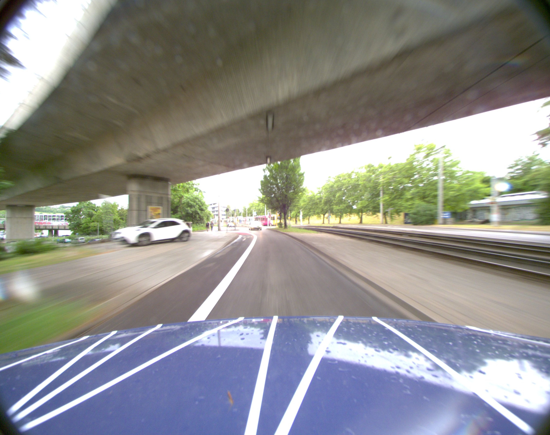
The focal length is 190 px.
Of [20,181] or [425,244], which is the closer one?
[425,244]

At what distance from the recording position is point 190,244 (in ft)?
40.4

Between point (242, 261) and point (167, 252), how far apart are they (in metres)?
4.25

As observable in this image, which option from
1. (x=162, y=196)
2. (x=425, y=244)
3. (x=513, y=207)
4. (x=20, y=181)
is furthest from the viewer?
(x=513, y=207)

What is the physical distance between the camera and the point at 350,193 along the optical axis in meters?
51.3

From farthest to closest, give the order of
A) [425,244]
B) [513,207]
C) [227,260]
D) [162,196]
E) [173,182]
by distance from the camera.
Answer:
[513,207]
[173,182]
[162,196]
[425,244]
[227,260]

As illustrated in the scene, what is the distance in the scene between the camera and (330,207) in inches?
2302

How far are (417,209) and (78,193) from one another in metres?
54.0

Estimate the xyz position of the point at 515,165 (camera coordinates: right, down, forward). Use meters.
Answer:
(60.85, -13.61, 48.98)

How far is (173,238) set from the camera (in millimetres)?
12043

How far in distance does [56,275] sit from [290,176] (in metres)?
22.4

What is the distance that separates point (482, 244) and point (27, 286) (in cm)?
1841

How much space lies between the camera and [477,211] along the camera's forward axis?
122 ft

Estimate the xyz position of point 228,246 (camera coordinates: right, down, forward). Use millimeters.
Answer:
(-2914, 1652, 11749)

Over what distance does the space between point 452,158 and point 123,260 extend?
40581mm

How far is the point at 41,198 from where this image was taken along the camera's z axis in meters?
36.1

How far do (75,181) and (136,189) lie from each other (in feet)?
28.4

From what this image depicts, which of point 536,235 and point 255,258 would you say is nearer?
point 255,258

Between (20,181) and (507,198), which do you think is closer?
(20,181)

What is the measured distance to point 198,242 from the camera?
44.0ft

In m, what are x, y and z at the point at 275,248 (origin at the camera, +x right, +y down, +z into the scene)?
(-0.01, 1.60, 10.76)

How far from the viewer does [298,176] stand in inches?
979

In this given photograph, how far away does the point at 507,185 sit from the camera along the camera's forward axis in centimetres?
3864
